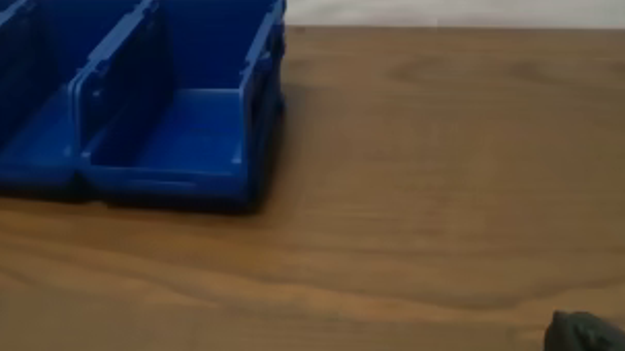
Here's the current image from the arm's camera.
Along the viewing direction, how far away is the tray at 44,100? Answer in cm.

48.7 centimetres

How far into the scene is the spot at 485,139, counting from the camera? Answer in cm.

45.1 centimetres

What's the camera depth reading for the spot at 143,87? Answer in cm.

43.7 centimetres

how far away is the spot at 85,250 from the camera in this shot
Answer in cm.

36.9 centimetres

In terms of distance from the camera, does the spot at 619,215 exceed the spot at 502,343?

yep

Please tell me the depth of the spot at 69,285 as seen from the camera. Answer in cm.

34.7 centimetres

